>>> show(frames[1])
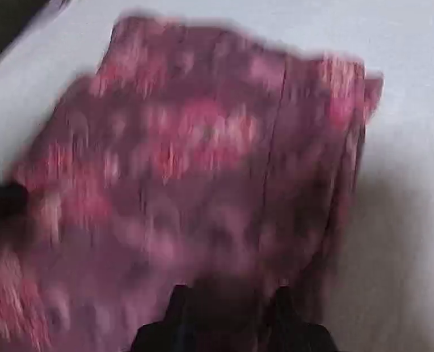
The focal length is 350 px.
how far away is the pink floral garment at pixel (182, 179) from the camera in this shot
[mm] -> approximately 171 millimeters
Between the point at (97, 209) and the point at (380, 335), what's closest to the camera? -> the point at (380, 335)
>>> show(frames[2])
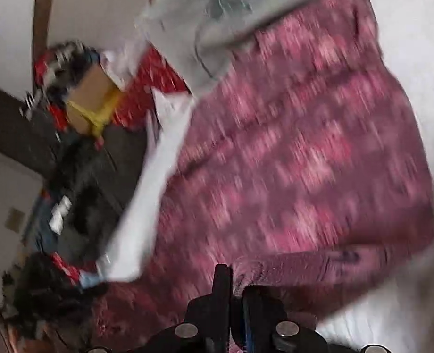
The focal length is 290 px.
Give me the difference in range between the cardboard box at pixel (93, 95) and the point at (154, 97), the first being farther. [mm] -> approximately 158 millimeters
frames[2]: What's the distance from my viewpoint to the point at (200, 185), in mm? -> approximately 424 millimeters
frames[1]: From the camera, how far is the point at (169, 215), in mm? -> approximately 162 millimeters
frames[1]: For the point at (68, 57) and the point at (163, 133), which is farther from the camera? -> the point at (68, 57)
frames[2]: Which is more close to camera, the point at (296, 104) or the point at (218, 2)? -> the point at (296, 104)
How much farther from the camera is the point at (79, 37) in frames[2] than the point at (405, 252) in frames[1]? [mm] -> 984 millimeters
